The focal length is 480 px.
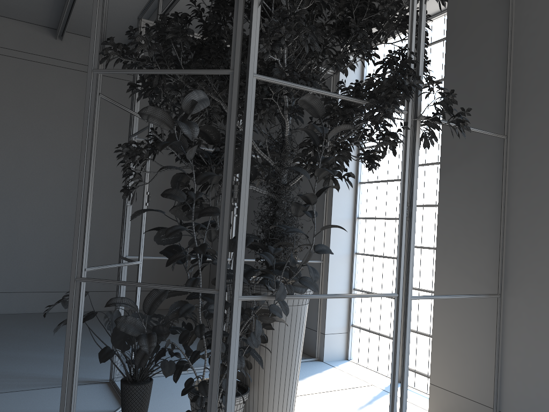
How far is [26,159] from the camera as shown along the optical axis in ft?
23.2

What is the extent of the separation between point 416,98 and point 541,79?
1.00 metres

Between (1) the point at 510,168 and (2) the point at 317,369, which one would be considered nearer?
(1) the point at 510,168

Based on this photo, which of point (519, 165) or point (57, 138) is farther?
point (57, 138)

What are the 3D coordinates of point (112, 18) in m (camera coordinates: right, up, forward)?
(-2.30, 2.67, 6.77)

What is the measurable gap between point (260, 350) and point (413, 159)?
1658mm

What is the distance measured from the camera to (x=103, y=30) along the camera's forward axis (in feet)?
9.82

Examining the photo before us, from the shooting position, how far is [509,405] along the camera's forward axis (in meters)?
3.27

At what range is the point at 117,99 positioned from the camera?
25.4ft

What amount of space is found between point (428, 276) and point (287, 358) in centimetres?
200

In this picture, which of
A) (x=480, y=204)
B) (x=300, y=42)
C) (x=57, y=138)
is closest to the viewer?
(x=300, y=42)

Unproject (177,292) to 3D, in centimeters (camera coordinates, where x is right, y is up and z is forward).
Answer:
(-73, -66, 360)

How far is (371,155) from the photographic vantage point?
3649 mm

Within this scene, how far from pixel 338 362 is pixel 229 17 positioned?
394cm

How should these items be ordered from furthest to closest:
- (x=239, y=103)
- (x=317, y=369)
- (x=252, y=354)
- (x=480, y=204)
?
(x=317, y=369) > (x=480, y=204) > (x=252, y=354) > (x=239, y=103)

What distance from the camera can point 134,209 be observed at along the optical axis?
7.87 m

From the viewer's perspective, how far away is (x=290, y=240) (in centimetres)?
351

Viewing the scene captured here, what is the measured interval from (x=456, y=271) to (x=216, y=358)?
2.23 meters

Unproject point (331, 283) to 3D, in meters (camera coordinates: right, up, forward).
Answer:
(0.66, -0.90, 5.51)

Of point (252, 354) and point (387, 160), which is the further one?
point (387, 160)

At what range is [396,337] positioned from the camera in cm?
286

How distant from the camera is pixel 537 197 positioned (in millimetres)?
3211

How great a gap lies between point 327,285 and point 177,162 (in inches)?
156
